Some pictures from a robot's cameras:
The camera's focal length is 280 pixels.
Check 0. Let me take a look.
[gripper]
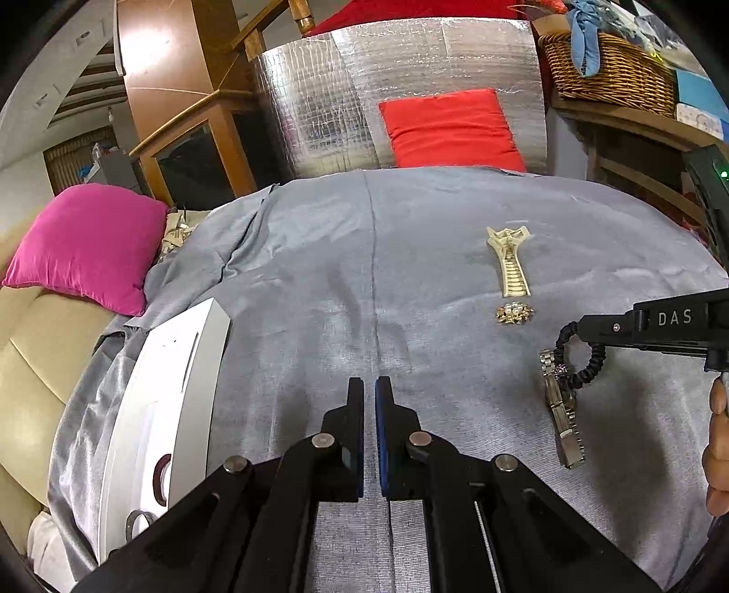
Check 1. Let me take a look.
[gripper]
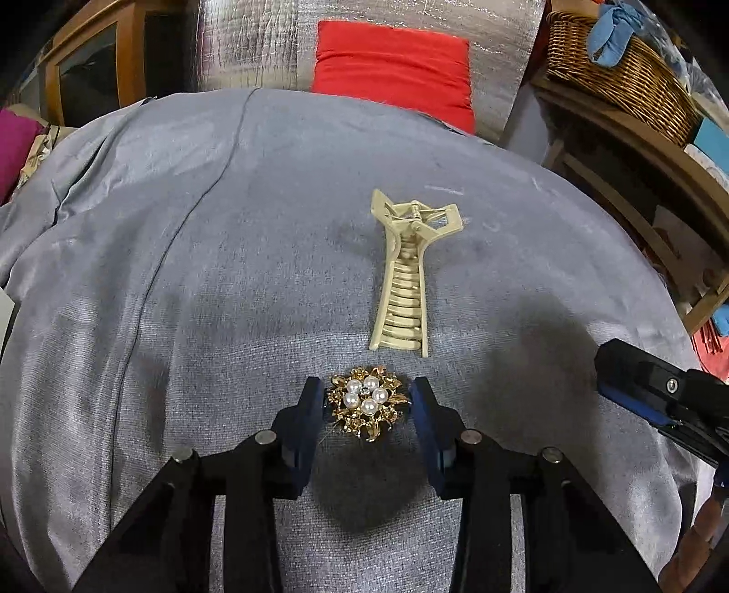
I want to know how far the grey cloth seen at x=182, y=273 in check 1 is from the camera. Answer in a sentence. Along the camera's viewing axis, the grey cloth seen at x=182, y=273 in check 1 is 160 mm out.
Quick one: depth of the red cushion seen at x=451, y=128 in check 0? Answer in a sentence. The red cushion seen at x=451, y=128 in check 0 lies at roughly 682 mm from the camera.
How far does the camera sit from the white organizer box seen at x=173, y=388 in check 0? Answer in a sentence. The depth of the white organizer box seen at x=173, y=388 in check 0 is 270 mm.
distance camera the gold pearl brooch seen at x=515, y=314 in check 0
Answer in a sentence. The gold pearl brooch seen at x=515, y=314 in check 0 sits 241 mm from the camera.
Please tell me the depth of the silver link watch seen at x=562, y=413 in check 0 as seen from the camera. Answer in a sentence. The silver link watch seen at x=562, y=413 in check 0 is at a depth of 160 mm.
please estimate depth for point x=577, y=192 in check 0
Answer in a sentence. Along the camera's viewing axis, point x=577, y=192 in check 0 is 434 mm out.
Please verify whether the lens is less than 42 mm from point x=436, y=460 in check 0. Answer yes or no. No.
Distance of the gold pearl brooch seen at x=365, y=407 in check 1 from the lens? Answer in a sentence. The gold pearl brooch seen at x=365, y=407 in check 1 appears at a camera distance of 116 mm.
